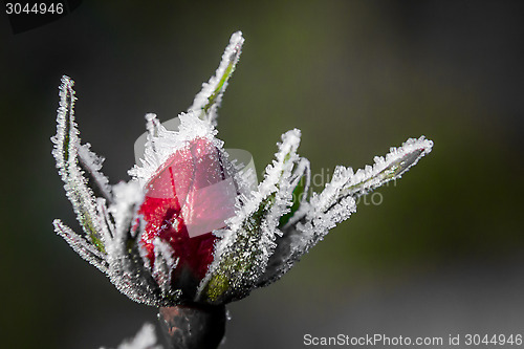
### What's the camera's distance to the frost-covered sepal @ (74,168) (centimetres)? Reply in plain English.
The depth is 9.3 cm.

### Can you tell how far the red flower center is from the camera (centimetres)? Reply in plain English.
Looks like 9.4 cm.

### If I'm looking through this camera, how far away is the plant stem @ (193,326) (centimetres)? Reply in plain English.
The depth is 9.4 cm.

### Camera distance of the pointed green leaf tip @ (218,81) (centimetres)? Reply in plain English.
About 10.2 cm.

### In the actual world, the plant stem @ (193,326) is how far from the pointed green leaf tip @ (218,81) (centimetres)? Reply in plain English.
Around 3.3 cm, point to point.

